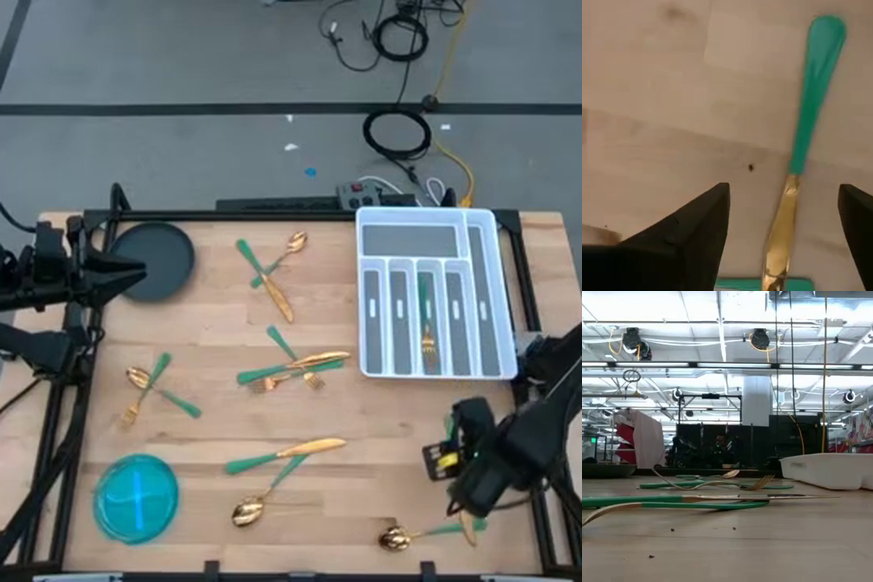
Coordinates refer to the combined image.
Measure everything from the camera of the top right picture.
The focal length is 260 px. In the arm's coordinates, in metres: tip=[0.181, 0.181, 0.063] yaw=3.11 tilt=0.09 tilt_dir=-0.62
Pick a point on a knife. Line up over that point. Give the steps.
Knife: pixel (801, 165)
Spot straight below the gripper: (784, 143)
Error right in the picture ≈ 0.012 m
Error up in the picture ≈ -0.015 m
Picture right, in the arm's axes = (cos(yaw), sin(yaw)) = (cos(3.11), sin(3.11)) = (-1.000, 0.032)
Picture up, in the arm's axes = (-sin(yaw), cos(yaw)) = (-0.032, -1.000)
Move = error right * picture right + error up * picture up = 0.012 * (-1.000, 0.032) + (-0.015) * (-0.032, -1.000) = (-0.012, 0.015) m
Goal = tip + move = (0.181, 0.181) + (-0.012, 0.015) = (0.169, 0.196) m
Distance to move = sqrt((-0.012)^2 + 0.015^2) = 0.019 m
Lined up before the move (within 0.02 m)? 0.019 < 0.02, so yes
